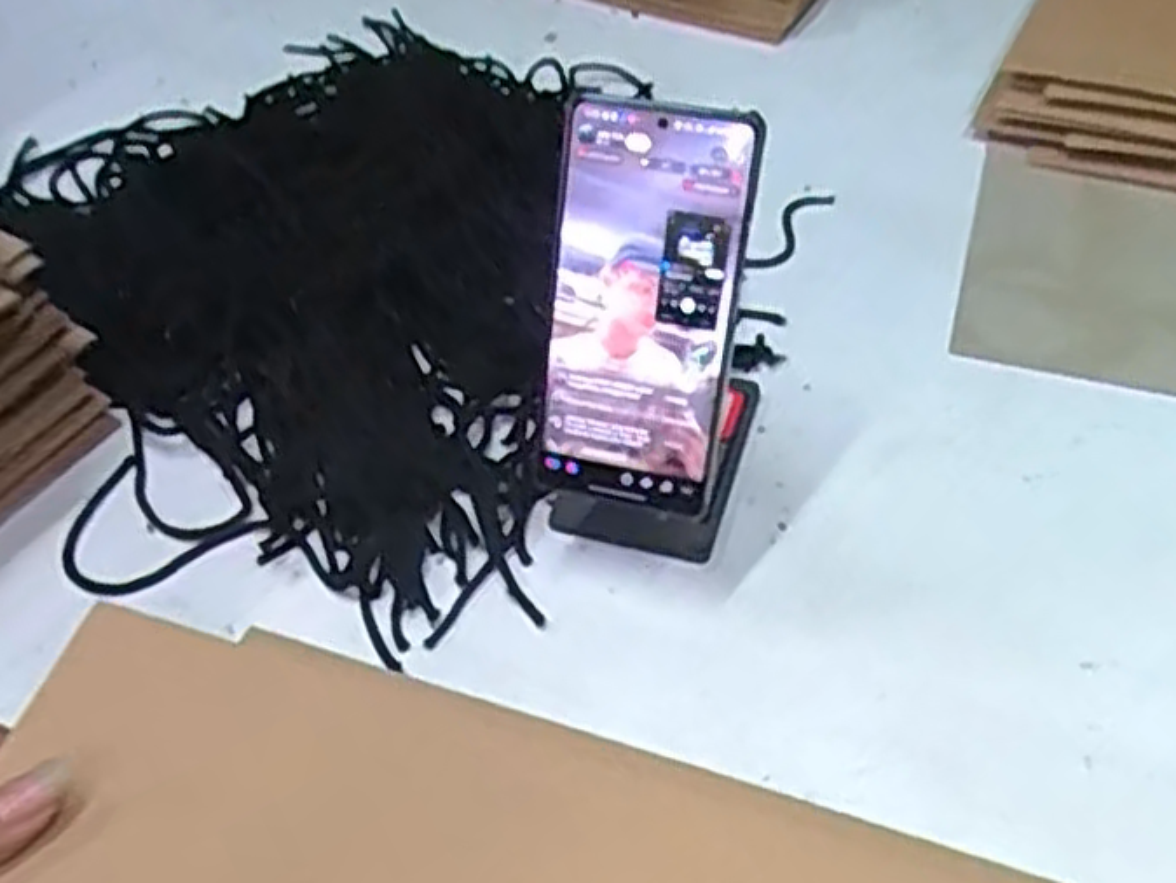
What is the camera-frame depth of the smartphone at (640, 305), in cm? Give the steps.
Edge pixels: (670, 102), (613, 497)
True size parallel to the image plane ≈ 15.9 cm
Size in the image = √((670 - 613)² + (497 - 102)²) = 399 px
Focal length ≈ 1170 px
Depth = focal length × true size / size in the image = 1170 × 15.9 / 399 = 46.6 cm
